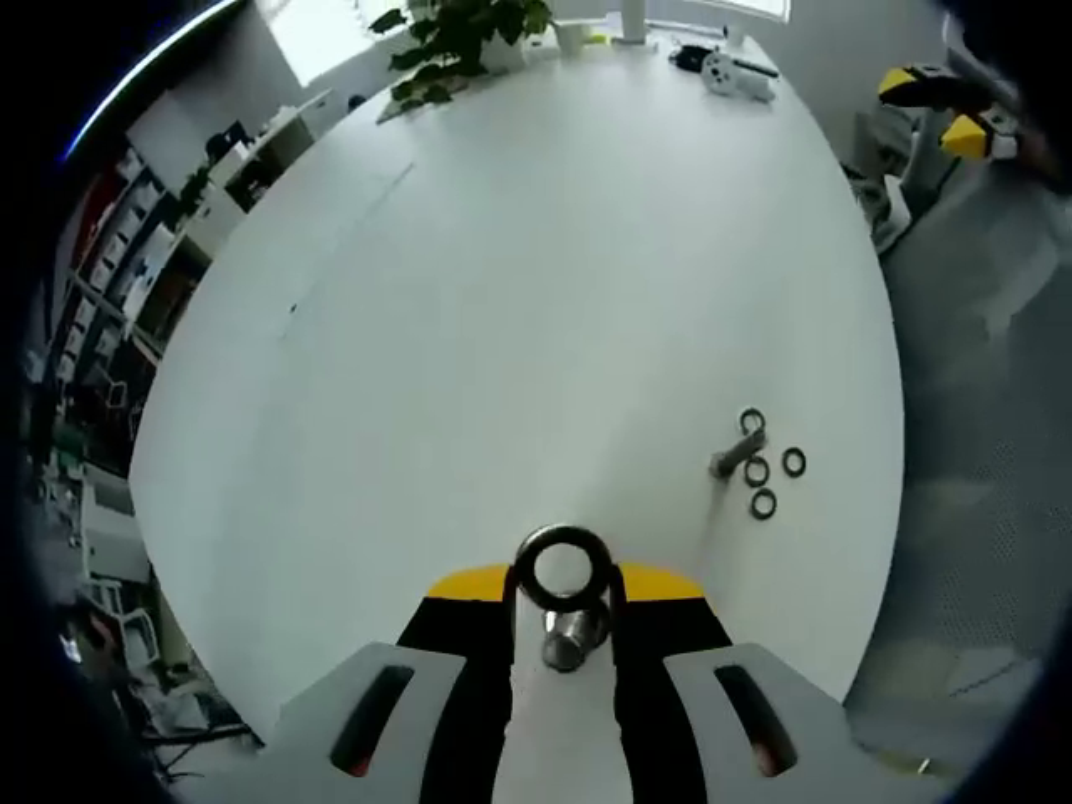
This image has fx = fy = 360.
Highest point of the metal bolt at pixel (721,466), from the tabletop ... 6 cm.
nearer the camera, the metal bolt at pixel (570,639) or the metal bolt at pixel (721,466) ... The metal bolt at pixel (570,639).
